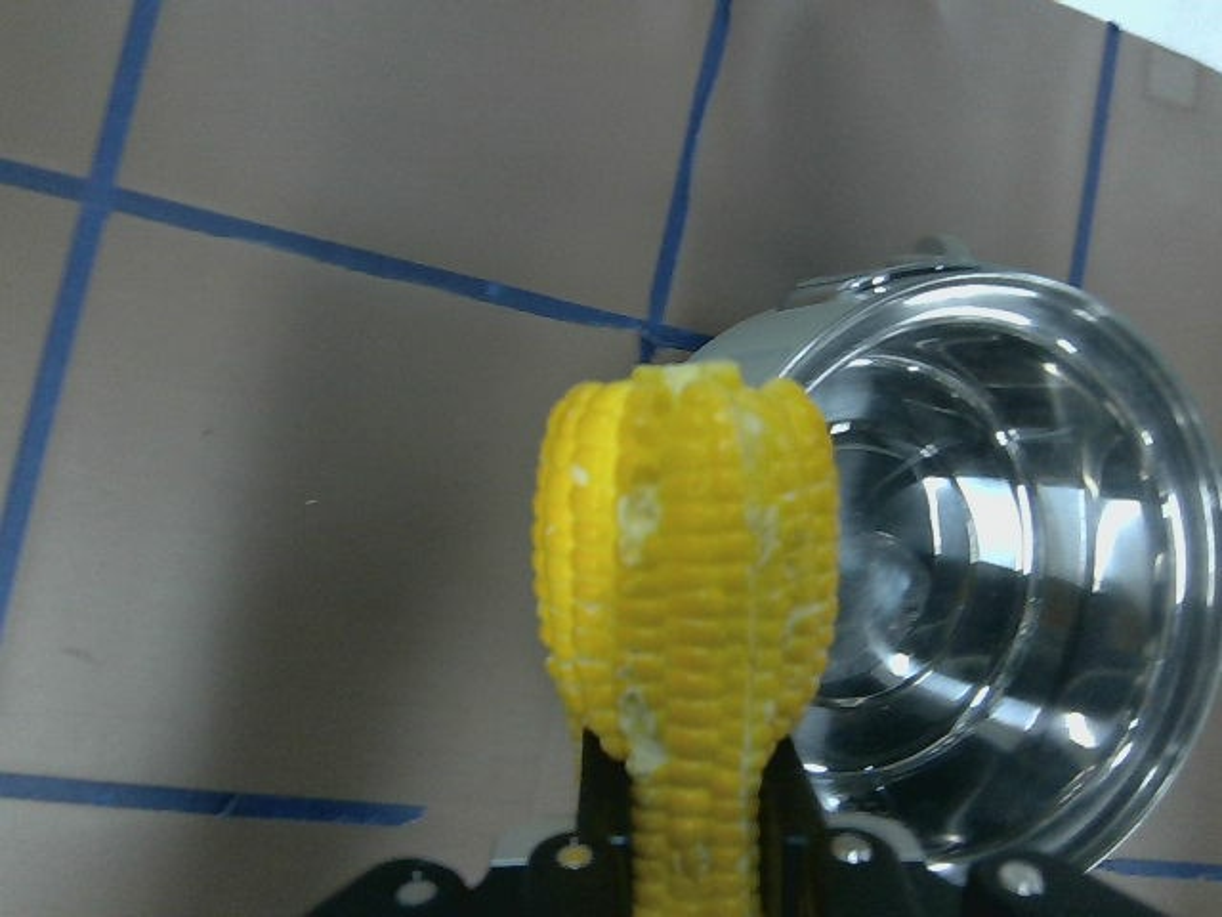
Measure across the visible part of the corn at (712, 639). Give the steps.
True size ≈ 5.1 cm
Opposite edges: (541, 639), (831, 639)
Size in the image = 831 − 541 = 290 px
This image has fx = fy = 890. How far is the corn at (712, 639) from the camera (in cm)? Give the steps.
Depth = focal length × true size ÷ size in the image = 890 × 5.1 ÷ 290 = 15.7 cm
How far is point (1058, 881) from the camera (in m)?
0.104
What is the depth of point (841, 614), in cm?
41.6
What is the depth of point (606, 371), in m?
0.424
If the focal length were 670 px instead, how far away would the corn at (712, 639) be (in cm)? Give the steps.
Depth = focal length × true size ÷ size in the image = 670 × 5.1 ÷ 290 = 11.8 cm
